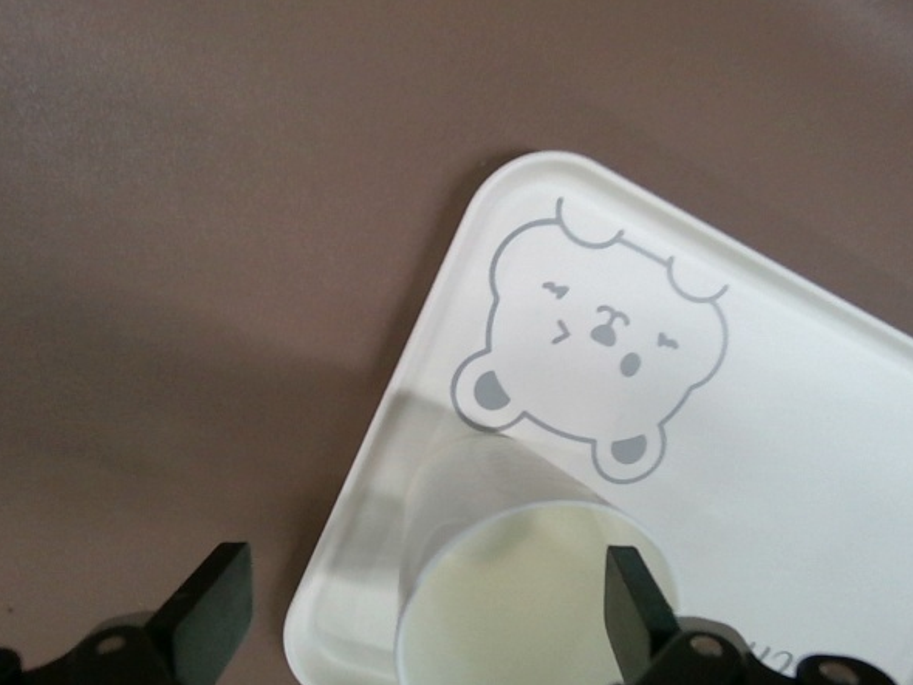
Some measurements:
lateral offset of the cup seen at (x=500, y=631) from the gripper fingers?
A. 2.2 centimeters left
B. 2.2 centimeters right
B.
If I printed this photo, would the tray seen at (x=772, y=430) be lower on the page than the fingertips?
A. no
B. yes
A.
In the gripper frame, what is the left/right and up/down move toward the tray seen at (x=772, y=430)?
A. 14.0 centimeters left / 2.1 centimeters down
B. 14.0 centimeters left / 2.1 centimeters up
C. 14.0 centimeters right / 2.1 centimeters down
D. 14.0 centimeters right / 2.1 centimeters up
D.
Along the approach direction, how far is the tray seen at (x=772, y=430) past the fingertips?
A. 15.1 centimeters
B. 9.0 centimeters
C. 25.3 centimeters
B.
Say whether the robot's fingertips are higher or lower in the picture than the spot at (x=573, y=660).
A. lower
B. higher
B.
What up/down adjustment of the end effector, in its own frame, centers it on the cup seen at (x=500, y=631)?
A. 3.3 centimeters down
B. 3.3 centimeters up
A.
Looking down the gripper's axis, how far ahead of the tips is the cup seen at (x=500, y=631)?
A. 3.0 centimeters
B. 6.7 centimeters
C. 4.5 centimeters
A.
